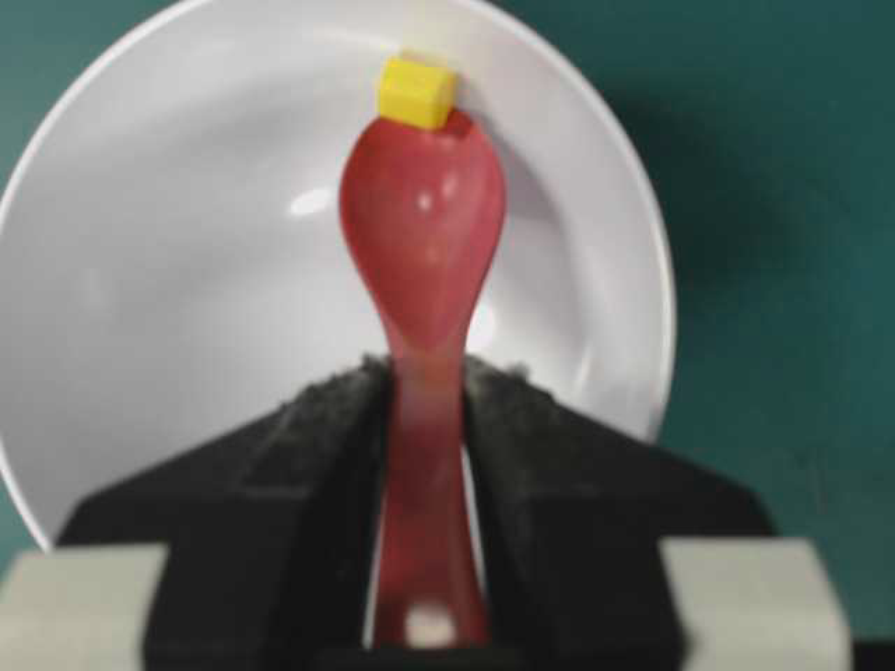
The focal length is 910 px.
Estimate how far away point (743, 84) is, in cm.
25.1
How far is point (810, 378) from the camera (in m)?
0.243
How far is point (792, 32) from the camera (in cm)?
25.0
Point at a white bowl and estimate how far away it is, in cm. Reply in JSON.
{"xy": [168, 320], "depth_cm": 23.7}
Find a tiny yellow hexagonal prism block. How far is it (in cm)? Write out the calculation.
Position in the image: (417, 91)
Opposite edges: (380, 83), (455, 101)
Span in the image = sqrt((455 - 380)^2 + (101 - 83)^2) = 77 px
True span ≈ 1.6 cm
Depth = focal length * true span / span in the image = 910 * 1.6 / 77 = 18.9 cm
